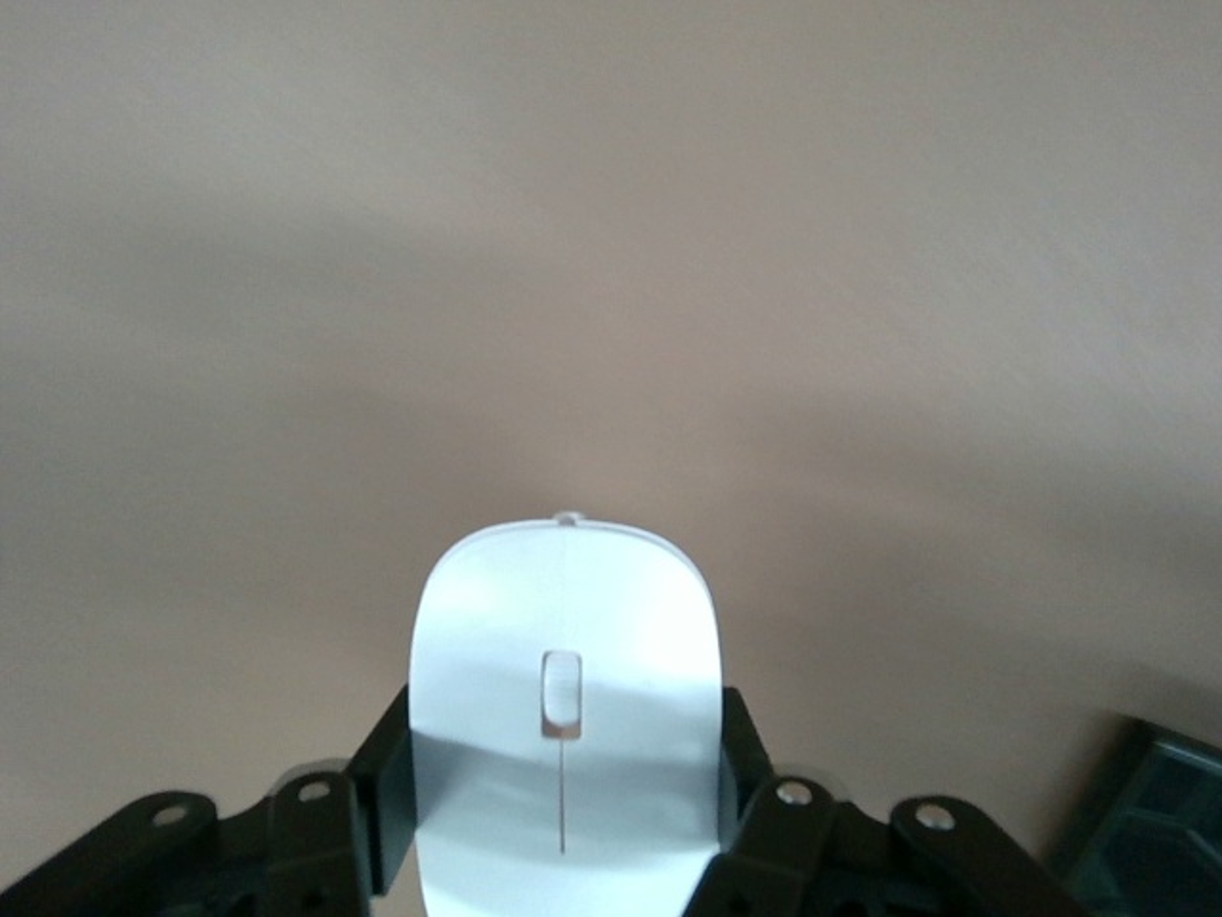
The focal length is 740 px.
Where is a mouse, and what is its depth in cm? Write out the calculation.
Pixel: (566, 658)
Endpoints: (409, 714), (720, 714)
Size in pixels = 720 - 409 = 311 px
Physical size ~ 5.4 cm
Distance from the camera = focal length * physical size / size in pixels = 740 * 5.4 / 311 = 12.8 cm
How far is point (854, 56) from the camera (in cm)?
22.0
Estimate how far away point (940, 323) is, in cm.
23.5
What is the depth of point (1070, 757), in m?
0.264
